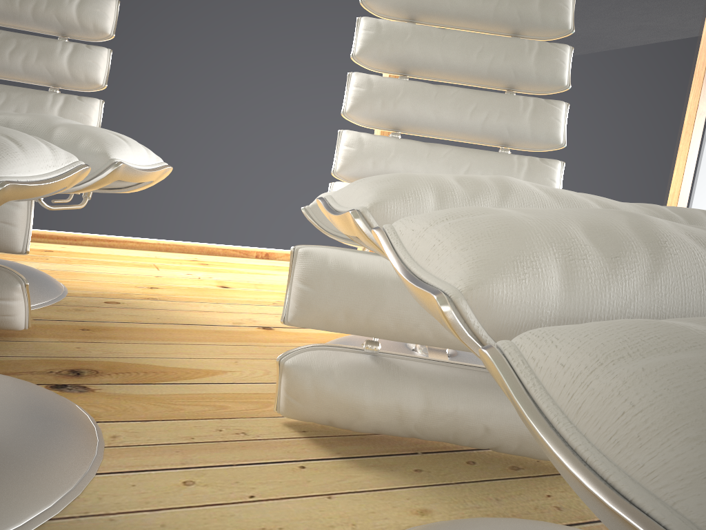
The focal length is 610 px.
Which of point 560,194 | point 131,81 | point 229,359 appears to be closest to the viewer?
point 560,194

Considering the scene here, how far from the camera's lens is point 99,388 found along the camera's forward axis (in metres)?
1.04

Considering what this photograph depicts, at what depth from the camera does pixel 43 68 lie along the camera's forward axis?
5.56 ft

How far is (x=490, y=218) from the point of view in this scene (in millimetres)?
338

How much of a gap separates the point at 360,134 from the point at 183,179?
1139 mm

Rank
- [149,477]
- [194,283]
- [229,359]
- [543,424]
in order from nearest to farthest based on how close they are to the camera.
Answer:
[543,424]
[149,477]
[229,359]
[194,283]

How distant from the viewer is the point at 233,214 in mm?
2510

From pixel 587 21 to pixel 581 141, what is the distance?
58 cm

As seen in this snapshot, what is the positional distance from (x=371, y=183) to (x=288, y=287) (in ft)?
1.56

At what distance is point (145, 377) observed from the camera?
111 cm

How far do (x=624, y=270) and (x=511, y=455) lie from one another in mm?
768

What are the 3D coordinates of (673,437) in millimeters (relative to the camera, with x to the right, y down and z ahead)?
(92, 55, 175)

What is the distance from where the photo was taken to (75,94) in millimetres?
2215

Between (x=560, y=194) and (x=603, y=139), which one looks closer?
(x=560, y=194)

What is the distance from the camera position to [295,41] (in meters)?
2.49

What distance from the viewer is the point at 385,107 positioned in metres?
1.51

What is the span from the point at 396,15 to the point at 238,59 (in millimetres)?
973

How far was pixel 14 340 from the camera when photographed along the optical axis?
1.20 meters

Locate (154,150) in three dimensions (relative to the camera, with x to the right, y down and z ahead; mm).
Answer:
(-765, -371, 2349)

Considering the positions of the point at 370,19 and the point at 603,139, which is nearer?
the point at 370,19

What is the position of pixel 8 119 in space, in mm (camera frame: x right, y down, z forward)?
(-408, -151, 723)

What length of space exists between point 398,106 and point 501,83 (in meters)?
0.29
